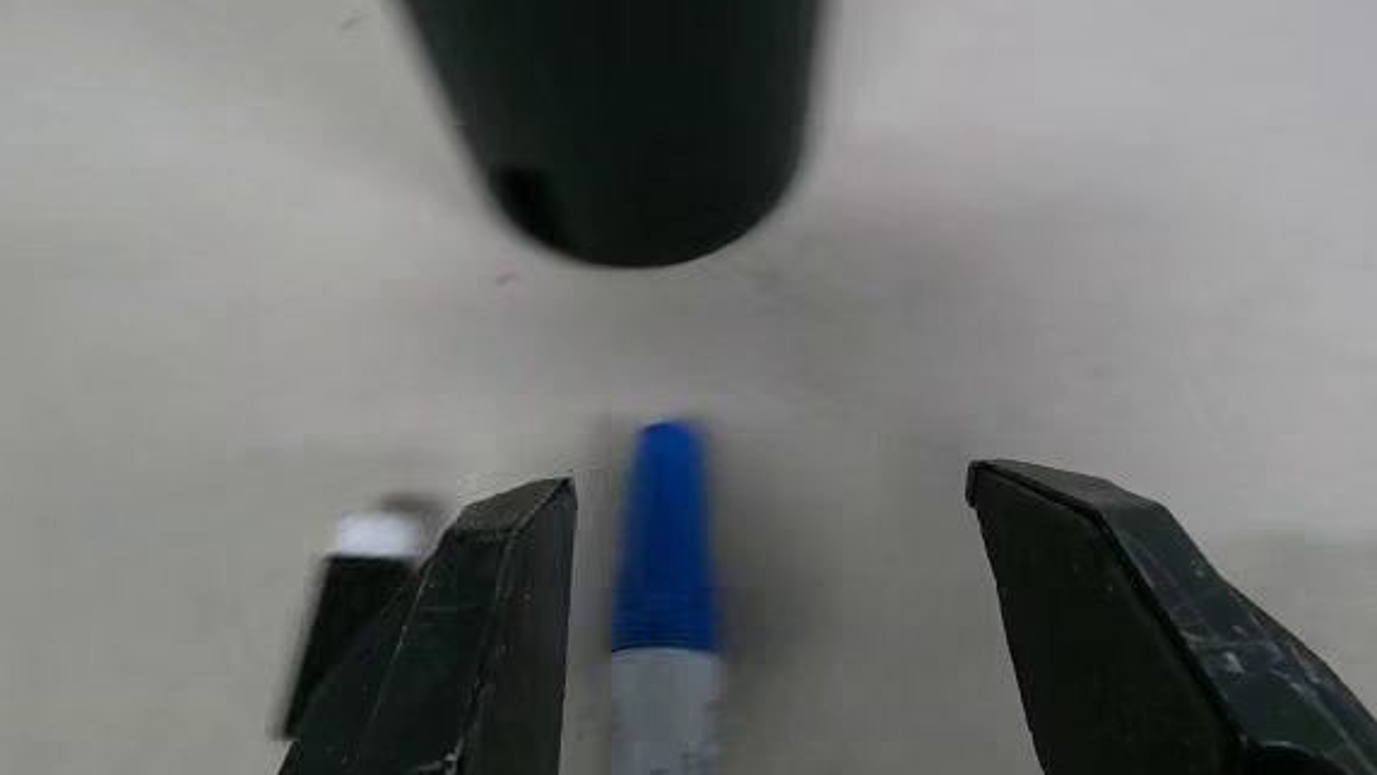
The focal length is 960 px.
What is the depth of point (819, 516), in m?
0.135
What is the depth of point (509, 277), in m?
0.162
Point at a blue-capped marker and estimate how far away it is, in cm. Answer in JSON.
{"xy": [670, 672], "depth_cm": 12.3}
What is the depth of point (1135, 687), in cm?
7.0
